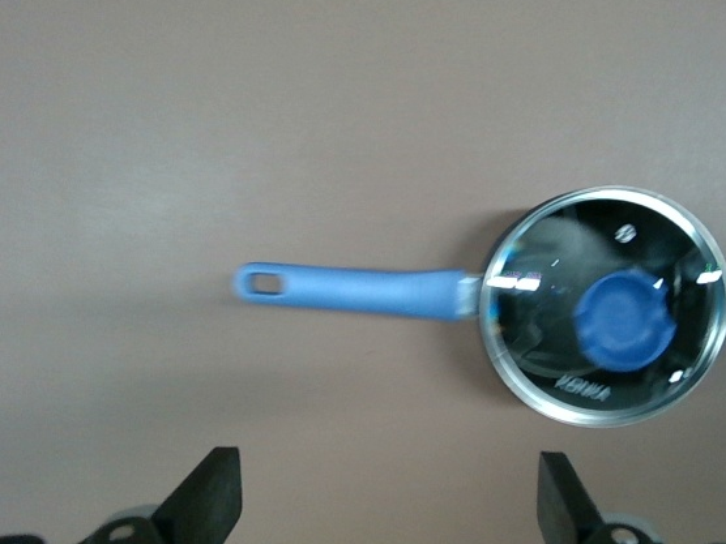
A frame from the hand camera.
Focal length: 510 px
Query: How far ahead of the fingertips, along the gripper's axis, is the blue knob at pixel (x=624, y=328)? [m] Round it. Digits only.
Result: 0.16
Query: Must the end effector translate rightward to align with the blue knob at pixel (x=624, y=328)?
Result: yes
